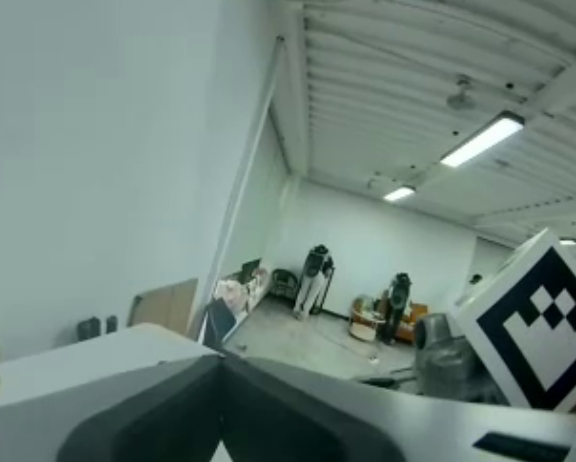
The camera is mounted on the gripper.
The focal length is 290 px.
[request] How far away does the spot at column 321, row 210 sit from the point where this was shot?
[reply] The distance from the camera to the spot at column 321, row 210 comes out to 552 cm.
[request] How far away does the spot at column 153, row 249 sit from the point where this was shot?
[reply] The distance from the camera to the spot at column 153, row 249 comes out to 99 cm.
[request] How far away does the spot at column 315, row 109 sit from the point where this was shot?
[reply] The distance from the camera to the spot at column 315, row 109 comes out to 331 cm.
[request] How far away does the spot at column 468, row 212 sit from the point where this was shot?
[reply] The distance from the camera to the spot at column 468, row 212 comes out to 529 cm.
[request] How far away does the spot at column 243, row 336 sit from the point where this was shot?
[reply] The distance from the camera to the spot at column 243, row 336 comes out to 344 cm.
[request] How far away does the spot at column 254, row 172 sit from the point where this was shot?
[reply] The distance from the camera to the spot at column 254, row 172 comes out to 289 cm.
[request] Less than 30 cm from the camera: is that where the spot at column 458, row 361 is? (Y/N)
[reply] Y
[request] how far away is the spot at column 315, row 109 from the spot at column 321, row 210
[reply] The spot at column 321, row 210 and the spot at column 315, row 109 are 246 cm apart.
